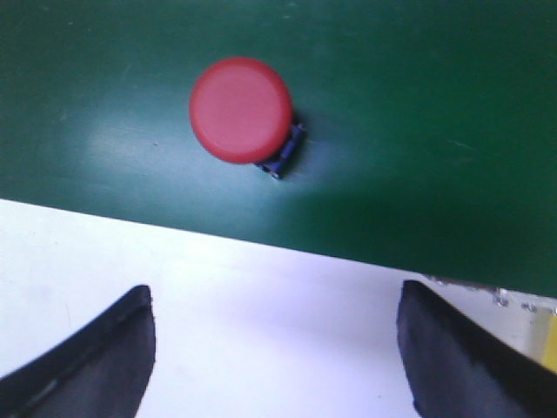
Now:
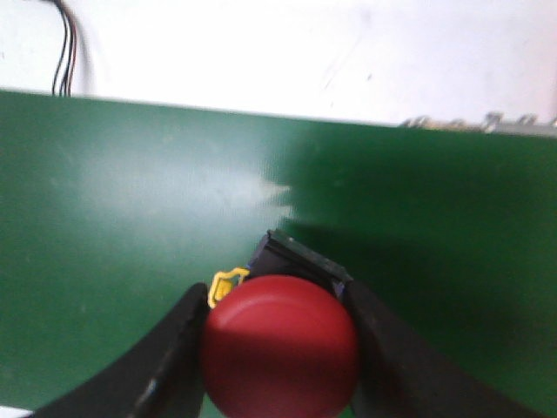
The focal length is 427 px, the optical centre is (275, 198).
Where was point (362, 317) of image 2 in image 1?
on the gripper
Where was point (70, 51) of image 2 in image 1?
out of view
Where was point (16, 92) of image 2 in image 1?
out of view
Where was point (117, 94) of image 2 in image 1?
out of view
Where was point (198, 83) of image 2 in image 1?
out of view
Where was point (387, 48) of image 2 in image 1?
out of view
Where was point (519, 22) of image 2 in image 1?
out of view
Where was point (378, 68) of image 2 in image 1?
out of view
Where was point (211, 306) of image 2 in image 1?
on the gripper
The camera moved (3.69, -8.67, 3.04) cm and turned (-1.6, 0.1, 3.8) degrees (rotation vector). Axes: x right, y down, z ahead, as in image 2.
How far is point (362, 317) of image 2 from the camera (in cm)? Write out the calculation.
Same point in image 1: it moves with the camera, so can't triangulate
Depth by eye ≈ 9.4 cm
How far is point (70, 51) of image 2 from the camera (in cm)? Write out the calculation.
Same point in image 1: out of view, so can't triangulate
Depth by eye ≈ 27.0 cm
